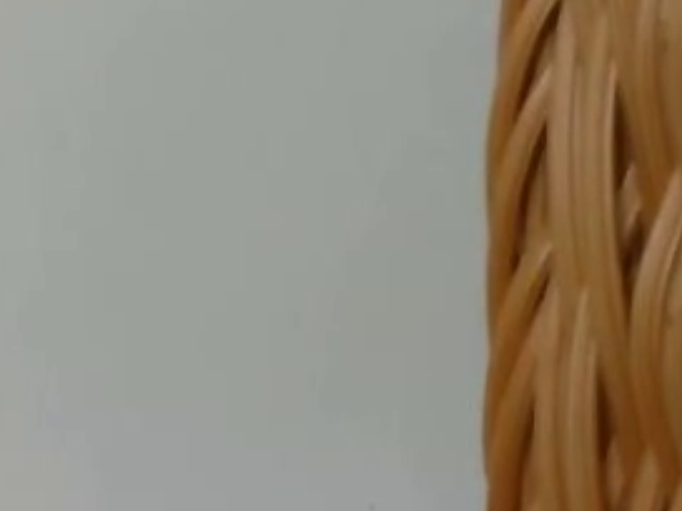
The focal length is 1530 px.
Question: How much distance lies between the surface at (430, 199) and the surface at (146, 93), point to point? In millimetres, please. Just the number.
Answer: 58

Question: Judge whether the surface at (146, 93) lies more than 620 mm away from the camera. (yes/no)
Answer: No.

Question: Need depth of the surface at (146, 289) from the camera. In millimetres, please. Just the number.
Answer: 268

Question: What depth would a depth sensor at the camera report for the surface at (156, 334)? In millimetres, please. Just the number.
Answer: 269

